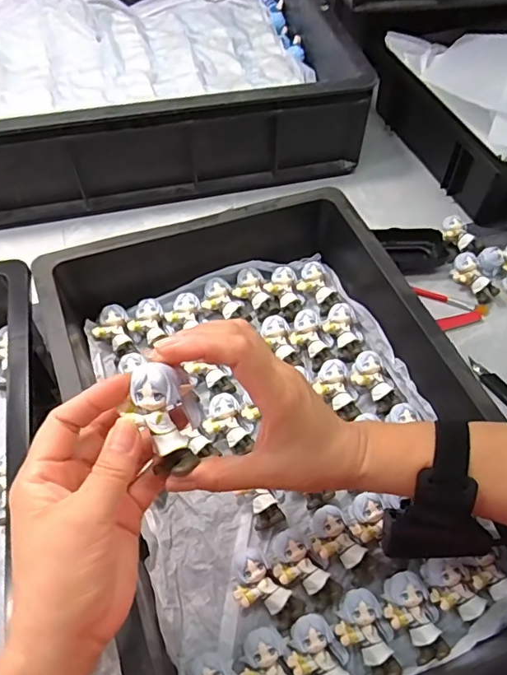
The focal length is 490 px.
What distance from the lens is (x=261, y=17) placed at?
0.799m

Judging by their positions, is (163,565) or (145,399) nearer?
(145,399)

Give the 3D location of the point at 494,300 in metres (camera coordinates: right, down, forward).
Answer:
(0.275, -0.041, 0.554)

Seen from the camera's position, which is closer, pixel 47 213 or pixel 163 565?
pixel 163 565

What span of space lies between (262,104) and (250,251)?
161 mm

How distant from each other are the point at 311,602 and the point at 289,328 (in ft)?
0.857

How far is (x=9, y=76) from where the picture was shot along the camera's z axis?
0.707 m

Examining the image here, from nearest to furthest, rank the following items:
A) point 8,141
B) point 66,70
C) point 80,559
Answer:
point 80,559 < point 8,141 < point 66,70

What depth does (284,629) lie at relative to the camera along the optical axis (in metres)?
0.346

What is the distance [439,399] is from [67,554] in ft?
1.076

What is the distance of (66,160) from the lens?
58.0 cm

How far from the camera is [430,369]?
43.0 centimetres

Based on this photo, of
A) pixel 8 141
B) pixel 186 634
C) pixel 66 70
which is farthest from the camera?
pixel 66 70

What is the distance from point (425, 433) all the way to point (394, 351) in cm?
16.7

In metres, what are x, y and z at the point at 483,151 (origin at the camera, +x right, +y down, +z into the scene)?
(0.267, -0.212, 0.582)

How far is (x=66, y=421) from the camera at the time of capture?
258 millimetres

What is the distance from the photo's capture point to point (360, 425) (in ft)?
1.026

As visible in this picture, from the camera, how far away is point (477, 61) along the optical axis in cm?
71.8

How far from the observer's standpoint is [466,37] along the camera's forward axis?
2.437 ft

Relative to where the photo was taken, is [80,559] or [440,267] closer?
[80,559]

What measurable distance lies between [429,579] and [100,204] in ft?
1.812

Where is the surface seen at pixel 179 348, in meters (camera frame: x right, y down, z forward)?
(-0.037, 0.007, 0.253)

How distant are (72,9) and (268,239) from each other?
1.547ft
